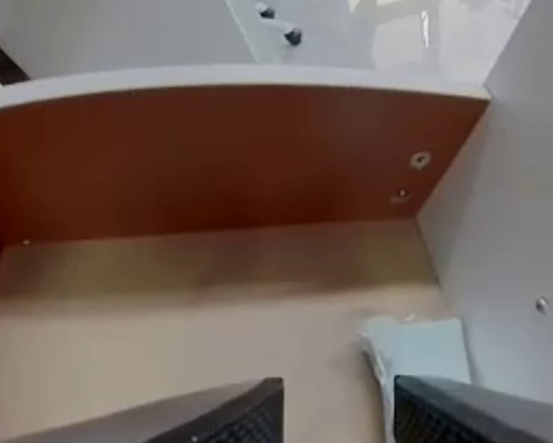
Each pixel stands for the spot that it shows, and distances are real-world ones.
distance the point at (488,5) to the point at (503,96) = 141 centimeters
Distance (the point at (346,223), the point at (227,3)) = 55 centimeters
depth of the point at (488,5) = 97 centimeters
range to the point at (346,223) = 19 centimeters
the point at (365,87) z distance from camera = 12 centimeters
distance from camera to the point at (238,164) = 15 centimeters
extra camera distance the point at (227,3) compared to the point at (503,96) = 43 centimeters
